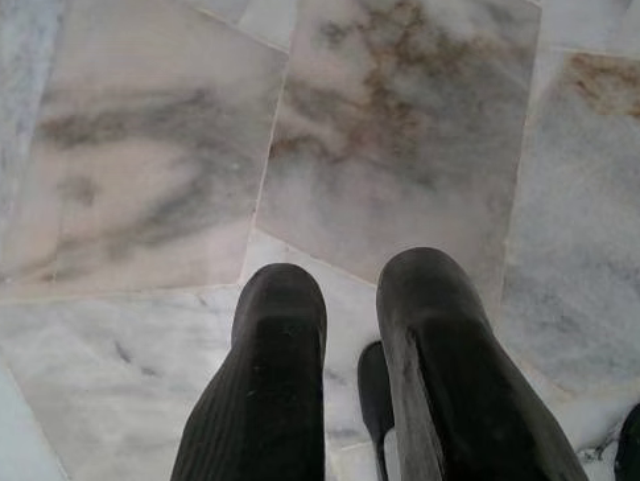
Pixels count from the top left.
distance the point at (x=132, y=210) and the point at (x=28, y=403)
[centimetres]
28.1 cm
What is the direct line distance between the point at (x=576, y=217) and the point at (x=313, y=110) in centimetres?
35.6 cm
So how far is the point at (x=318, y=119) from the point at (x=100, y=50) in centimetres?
30.9 cm
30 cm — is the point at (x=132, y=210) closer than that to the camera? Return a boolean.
false
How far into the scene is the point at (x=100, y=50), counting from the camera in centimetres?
72.0 cm
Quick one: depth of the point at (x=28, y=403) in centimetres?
67.0 cm
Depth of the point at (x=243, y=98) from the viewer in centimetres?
70.0 cm
